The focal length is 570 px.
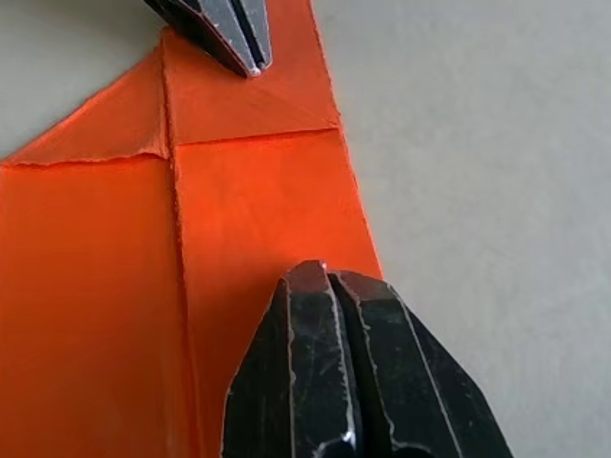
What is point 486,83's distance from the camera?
0.140 metres

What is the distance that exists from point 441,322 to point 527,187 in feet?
0.132

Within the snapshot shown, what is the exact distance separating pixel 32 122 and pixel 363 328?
0.307ft

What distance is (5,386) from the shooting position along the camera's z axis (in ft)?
0.315

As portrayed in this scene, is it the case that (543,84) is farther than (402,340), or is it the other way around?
(543,84)

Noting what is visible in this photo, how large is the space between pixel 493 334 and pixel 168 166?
2.89 inches

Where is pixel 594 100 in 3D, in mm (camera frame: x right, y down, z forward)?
(72, -32, 141)

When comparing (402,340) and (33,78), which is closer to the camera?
(402,340)

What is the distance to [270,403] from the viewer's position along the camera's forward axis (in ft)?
0.207

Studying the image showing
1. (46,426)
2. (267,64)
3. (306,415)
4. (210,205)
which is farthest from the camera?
(267,64)

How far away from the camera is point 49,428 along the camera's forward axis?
0.303 feet

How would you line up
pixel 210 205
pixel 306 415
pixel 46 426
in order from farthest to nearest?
pixel 210 205 → pixel 46 426 → pixel 306 415

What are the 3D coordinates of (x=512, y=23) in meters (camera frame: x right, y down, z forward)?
(0.056, -0.055, 0.151)

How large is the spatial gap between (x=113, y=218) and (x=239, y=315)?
0.033 metres

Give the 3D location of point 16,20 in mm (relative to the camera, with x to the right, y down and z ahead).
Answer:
(-73, -52, 138)

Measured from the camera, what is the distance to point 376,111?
0.133m

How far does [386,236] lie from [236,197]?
1.25 inches

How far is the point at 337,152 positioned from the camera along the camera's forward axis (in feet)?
0.406

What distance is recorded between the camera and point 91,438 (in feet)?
0.302

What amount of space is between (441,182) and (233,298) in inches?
2.08

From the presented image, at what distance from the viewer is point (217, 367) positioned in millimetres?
98

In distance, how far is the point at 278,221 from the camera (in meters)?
0.113
